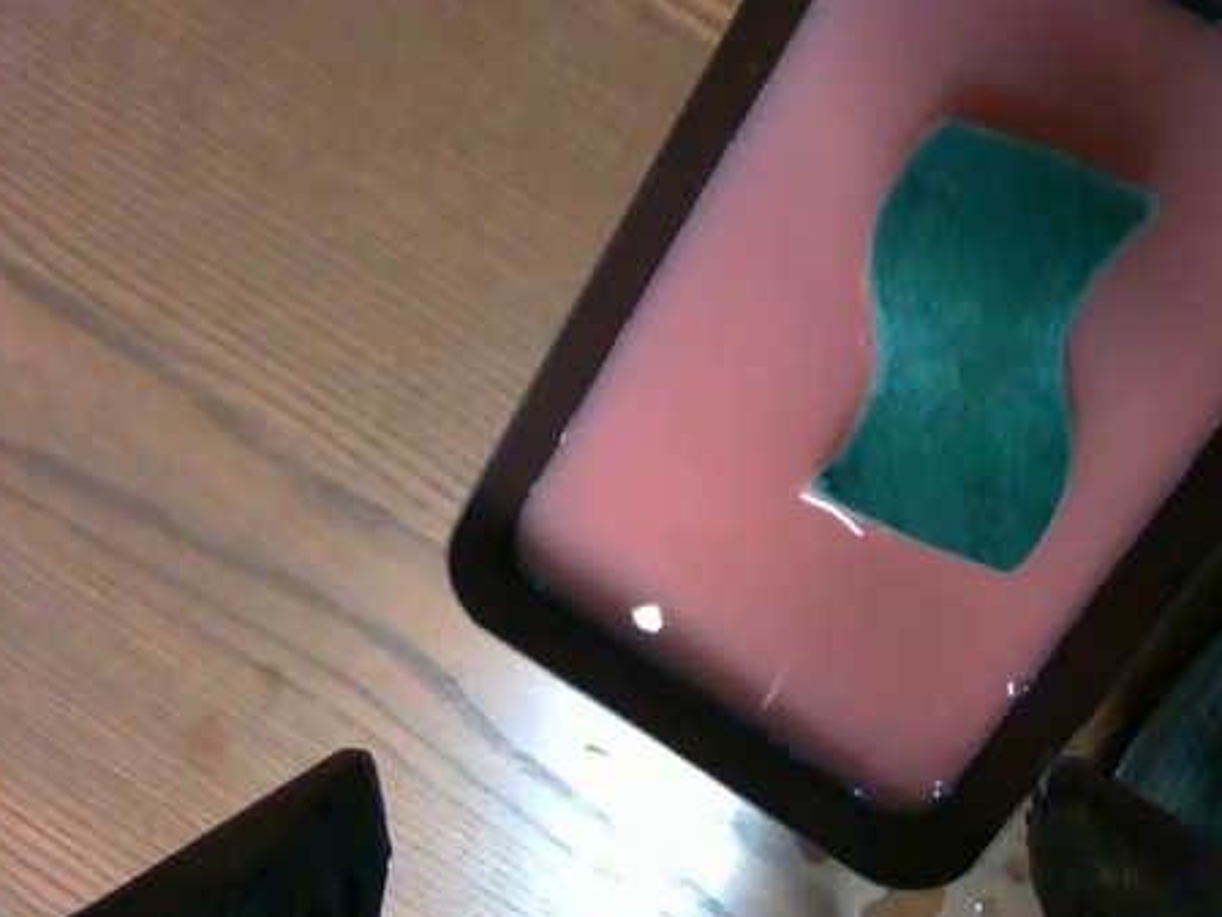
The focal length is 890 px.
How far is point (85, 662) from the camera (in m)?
0.349
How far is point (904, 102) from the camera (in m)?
0.265
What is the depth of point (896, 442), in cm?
25.6
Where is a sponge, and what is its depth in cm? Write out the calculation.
Pixel: (1008, 224)
Endpoints: (913, 536), (1036, 147)
Apparent size = √((1036 - 913)² + (536 - 147)²) = 408 px
Actual size ≈ 11.2 cm
Depth = focal length × actual size / apparent size = 890 × 11.2 / 408 = 24.4 cm
